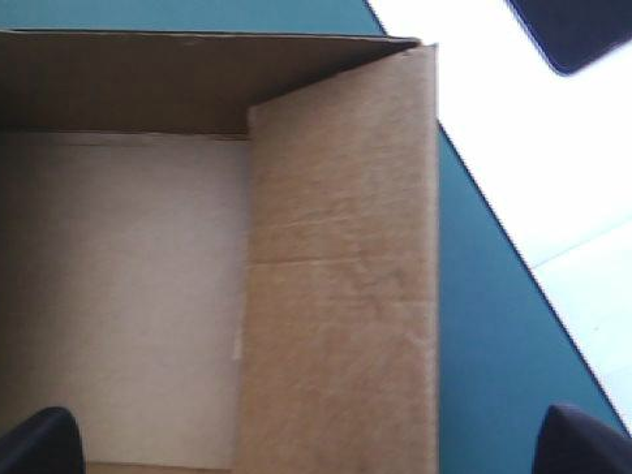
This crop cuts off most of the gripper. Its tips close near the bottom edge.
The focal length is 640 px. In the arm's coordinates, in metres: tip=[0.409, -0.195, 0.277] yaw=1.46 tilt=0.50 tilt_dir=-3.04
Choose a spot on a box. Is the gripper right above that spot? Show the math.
Box: at (203, 209)
Spot straight below the gripper: (342, 398)
Gap right in the image ≈ -0.075 m
Gap up in the image ≈ 0.098 m
Image right, in the arm's axes = (cos(yaw), sin(yaw)) = (cos(1.46), sin(1.46)) = (0.111, 0.994)
Image up, in the arm's axes = (-sin(yaw), cos(yaw)) = (-0.994, 0.111)
Move = gap right × image right + gap up × image up = -0.075 × (0.111, 0.994) + 0.098 × (-0.994, 0.111) = (-0.106, -0.064) m
New position = tip + move = (0.409, -0.195) + (-0.106, -0.064) = (0.303, -0.259) m
Distance to move = √((-0.106)² + (-0.064)²) = 0.124 m
Lined up (within 0.02 m)? 0.124 ≥ 0.02, so no
